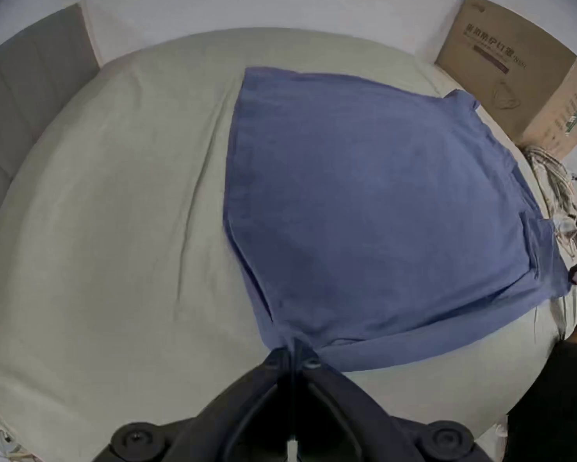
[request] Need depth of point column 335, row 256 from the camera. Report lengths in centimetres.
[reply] approximately 19.8 centimetres
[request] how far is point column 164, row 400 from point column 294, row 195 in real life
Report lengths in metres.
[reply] approximately 0.226 metres
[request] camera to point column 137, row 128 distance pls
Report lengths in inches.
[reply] approximately 10.7 inches
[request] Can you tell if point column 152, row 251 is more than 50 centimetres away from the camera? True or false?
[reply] false
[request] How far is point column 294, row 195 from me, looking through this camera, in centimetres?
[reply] approximately 22.2 centimetres
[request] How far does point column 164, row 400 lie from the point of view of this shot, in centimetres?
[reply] approximately 12.8 centimetres
